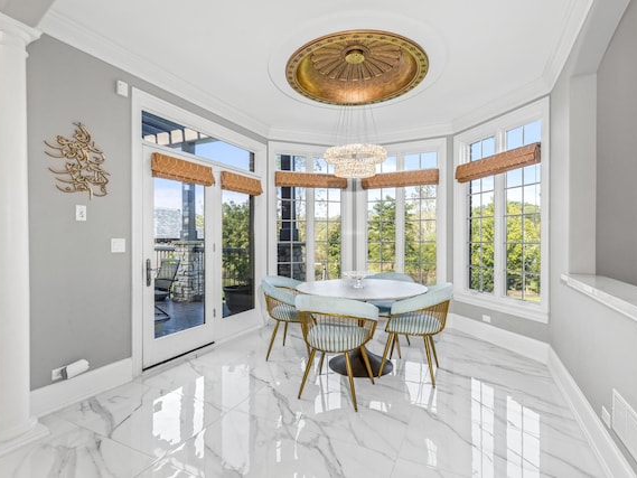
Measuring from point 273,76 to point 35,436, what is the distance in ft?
10.7

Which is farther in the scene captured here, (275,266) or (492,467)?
(275,266)

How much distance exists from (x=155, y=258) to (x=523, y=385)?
3398mm

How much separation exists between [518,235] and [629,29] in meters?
1.99

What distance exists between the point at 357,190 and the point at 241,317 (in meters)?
2.44

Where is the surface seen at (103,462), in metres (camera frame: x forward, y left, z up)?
(1.89, 1.17, -1.22)

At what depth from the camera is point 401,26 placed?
8.10 feet

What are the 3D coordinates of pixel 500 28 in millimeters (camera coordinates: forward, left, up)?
(2518, -1374, 1583)

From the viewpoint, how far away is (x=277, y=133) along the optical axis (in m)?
4.74

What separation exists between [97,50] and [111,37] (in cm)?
15

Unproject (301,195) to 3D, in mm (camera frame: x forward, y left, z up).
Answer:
(5044, 244, 647)

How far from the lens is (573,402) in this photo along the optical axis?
234 cm

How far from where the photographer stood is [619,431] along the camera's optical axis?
64.5 inches

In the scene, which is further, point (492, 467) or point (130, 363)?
point (130, 363)

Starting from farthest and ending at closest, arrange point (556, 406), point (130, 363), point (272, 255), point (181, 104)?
point (272, 255), point (181, 104), point (130, 363), point (556, 406)

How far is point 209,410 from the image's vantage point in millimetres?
2435

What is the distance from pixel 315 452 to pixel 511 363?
228 cm

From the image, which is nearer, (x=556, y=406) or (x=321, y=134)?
(x=556, y=406)

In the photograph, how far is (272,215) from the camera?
15.6 ft

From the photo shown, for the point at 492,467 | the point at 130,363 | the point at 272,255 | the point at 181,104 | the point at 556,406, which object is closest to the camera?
the point at 492,467

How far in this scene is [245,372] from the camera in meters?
3.12

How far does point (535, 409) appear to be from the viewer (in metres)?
2.38

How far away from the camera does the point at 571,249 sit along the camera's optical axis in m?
2.65
